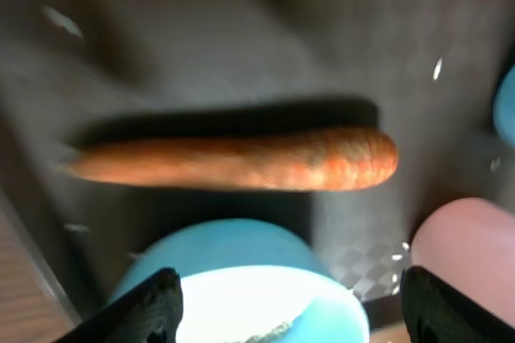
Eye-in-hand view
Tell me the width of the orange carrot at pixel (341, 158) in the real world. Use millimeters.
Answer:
approx. 19 mm
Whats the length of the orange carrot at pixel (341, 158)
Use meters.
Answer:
approx. 0.12 m
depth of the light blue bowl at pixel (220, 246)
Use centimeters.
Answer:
approx. 13 cm
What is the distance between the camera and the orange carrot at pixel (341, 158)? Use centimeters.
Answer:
approx. 13 cm
